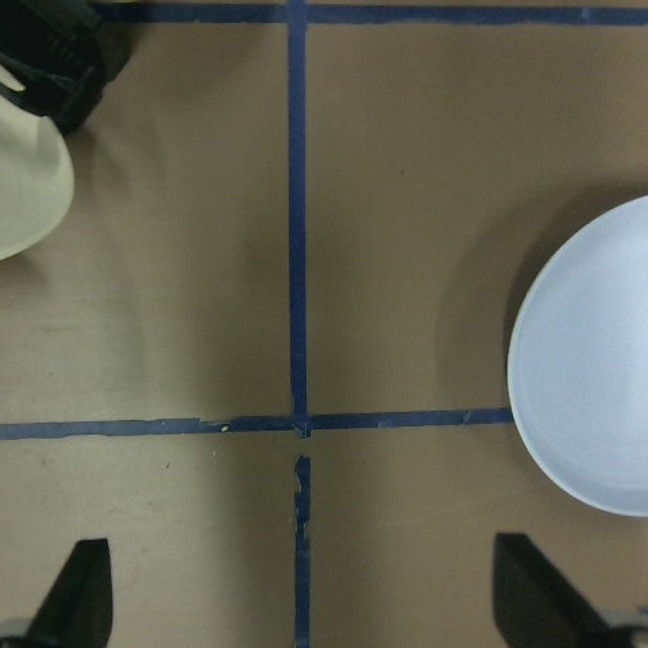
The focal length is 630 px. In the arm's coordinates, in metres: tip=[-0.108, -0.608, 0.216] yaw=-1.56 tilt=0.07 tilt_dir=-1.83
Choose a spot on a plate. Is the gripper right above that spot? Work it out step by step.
Plate: pixel (593, 336)
Where the gripper would land: (245, 372)
Gap right in the picture ≈ 0.217 m
Gap up in the picture ≈ 0.017 m
Picture right, in the arm's axes = (cos(yaw), sin(yaw)) = (cos(-1.56), sin(-1.56)) = (0.011, -1.000)
Picture up, in the arm's axes = (-sin(yaw), cos(yaw)) = (1.000, 0.011)
Move = gap right * picture right + gap up * picture up = 0.217 * (0.011, -1.000) + 0.017 * (1.000, 0.011) = (0.019, -0.217) m
Goal = tip + move = (-0.108, -0.608) + (0.019, -0.217) = (-0.089, -0.825) m
Length of the move = sqrt(0.019^2 + (-0.217)^2) = 0.218 m
Lined up (within 0.02 m)? 0.218 >= 0.02, so no
